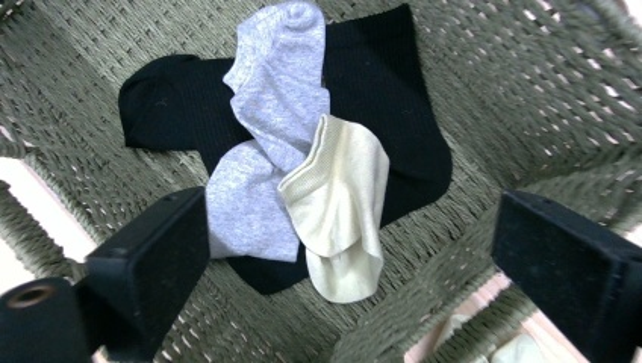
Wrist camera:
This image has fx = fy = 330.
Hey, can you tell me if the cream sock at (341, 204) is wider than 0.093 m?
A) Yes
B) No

B

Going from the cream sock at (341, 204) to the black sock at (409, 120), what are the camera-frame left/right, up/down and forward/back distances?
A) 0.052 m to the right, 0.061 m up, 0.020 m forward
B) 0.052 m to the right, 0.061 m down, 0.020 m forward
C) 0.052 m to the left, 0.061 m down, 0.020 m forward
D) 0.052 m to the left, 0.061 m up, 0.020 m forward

A

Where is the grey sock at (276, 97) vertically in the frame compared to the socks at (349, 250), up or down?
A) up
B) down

A

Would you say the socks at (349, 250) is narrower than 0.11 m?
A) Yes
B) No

A

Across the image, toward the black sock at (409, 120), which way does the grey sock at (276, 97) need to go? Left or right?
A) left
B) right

B

